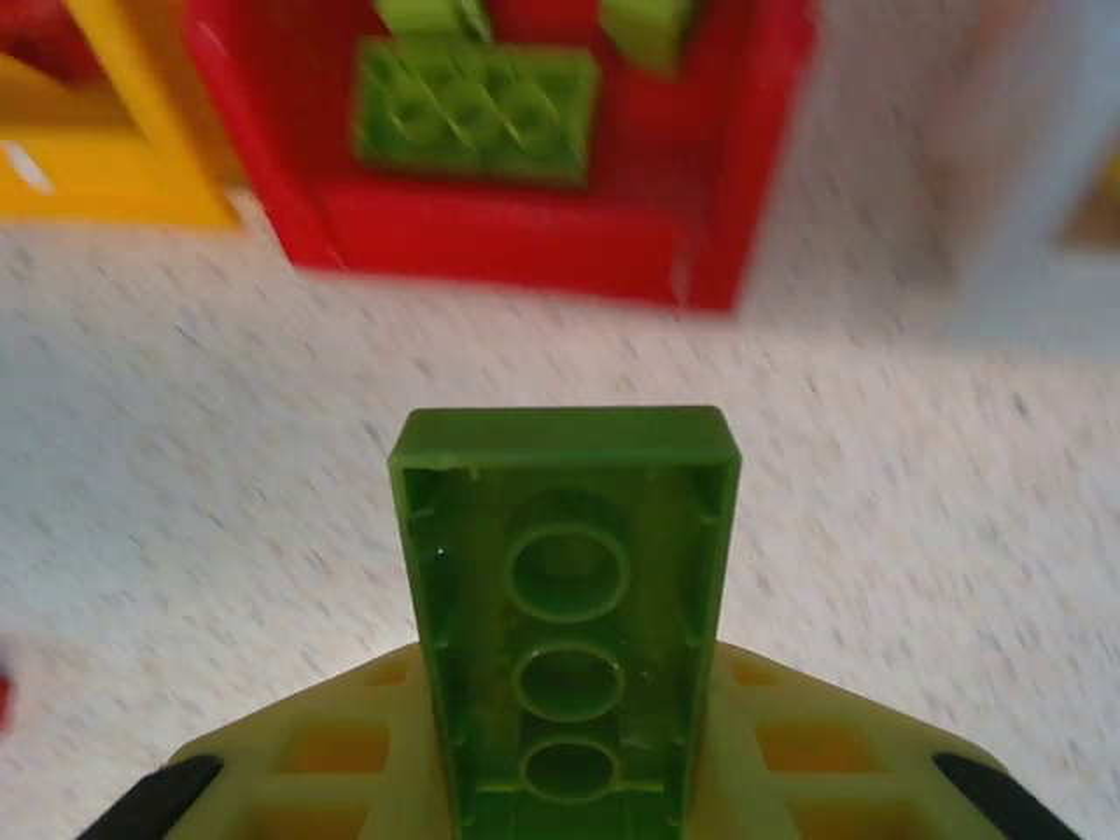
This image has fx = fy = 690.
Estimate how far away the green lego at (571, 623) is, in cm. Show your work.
Physical size ≈ 2.9 cm
Endpoints: (419, 623), (714, 623)
Size in the image = 714 − 419 = 295 px
Distance = focal length × physical size / size in the image = 690 × 2.9 / 295 = 6.8 cm
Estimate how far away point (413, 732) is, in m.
0.067
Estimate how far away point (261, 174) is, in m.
0.158
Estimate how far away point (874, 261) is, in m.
0.192
